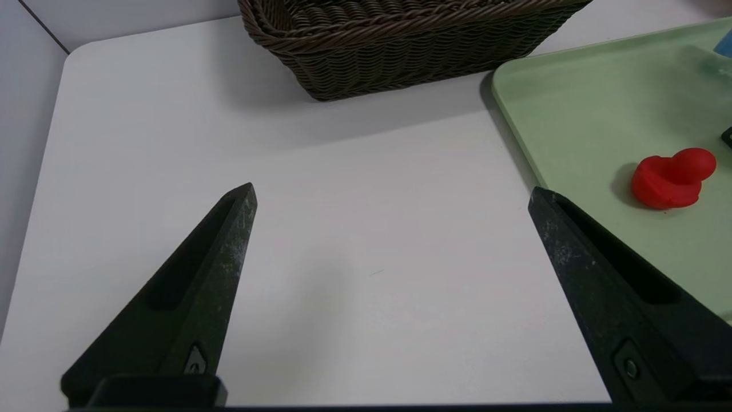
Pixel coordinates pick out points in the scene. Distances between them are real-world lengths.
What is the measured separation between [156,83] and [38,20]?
0.15 m

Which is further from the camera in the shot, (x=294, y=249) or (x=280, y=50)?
(x=294, y=249)

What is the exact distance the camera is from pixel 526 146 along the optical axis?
31.2cm

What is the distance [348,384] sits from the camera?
0.794 feet

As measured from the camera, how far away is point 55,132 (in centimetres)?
35.6

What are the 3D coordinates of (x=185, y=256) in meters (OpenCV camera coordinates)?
(-0.041, 0.011, 0.084)

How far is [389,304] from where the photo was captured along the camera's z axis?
26.5cm

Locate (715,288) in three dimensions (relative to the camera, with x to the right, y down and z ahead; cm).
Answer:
(24.8, 5.7, 25.8)

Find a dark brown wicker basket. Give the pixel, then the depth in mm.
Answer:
(400,45), 293 mm

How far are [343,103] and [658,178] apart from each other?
0.27 m

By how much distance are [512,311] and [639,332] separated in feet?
0.65

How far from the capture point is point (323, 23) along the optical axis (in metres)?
0.40

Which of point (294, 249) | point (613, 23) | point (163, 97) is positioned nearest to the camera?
point (294, 249)

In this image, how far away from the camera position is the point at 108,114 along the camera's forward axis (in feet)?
1.20

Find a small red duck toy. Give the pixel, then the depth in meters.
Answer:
(671, 177), 0.275 meters

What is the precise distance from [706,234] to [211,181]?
39.9cm

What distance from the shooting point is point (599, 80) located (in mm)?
355

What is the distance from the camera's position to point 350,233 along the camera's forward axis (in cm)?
29.3

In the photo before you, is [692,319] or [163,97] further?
[163,97]
